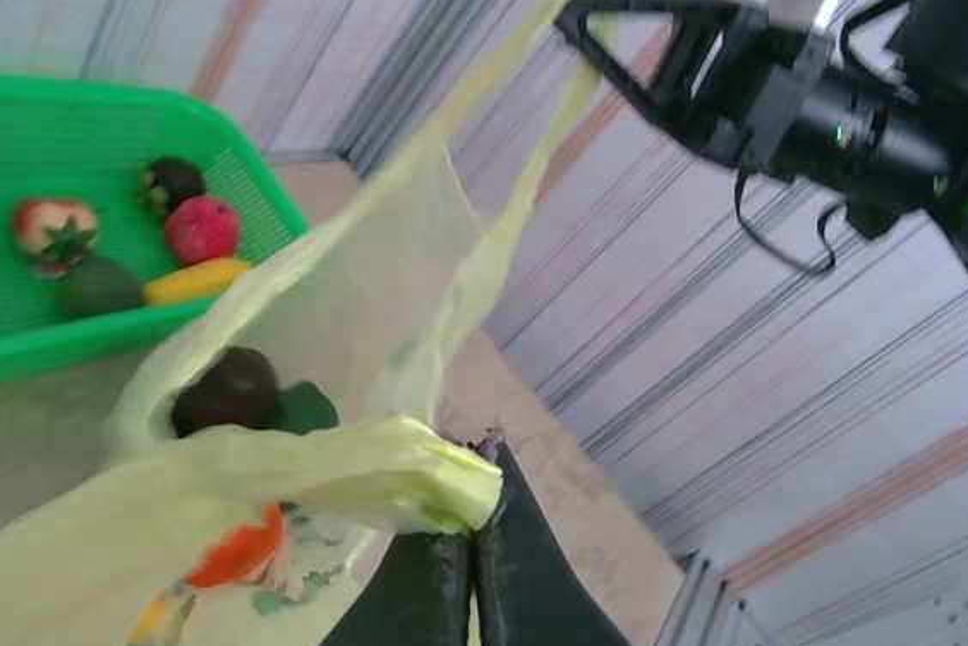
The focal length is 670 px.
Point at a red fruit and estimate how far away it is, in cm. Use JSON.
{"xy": [201, 227], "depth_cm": 62.7}
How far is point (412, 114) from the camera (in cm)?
97.1
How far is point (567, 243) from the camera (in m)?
0.879
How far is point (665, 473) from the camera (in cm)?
84.8
